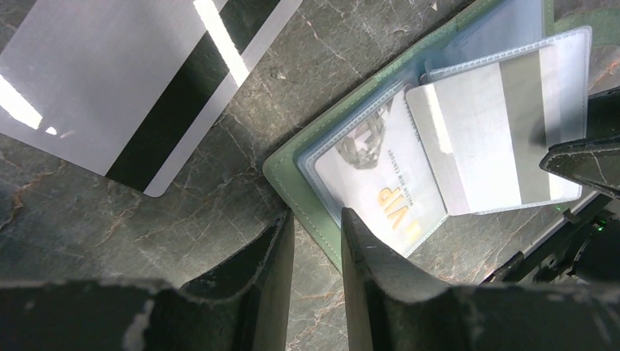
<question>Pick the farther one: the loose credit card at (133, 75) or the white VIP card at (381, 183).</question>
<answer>the white VIP card</answer>
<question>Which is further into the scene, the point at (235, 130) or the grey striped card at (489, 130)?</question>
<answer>the grey striped card at (489, 130)</answer>
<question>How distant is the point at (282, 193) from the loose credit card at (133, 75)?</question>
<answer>approximately 2.6 inches</answer>
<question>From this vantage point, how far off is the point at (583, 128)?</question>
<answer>approximately 5.4 inches</answer>
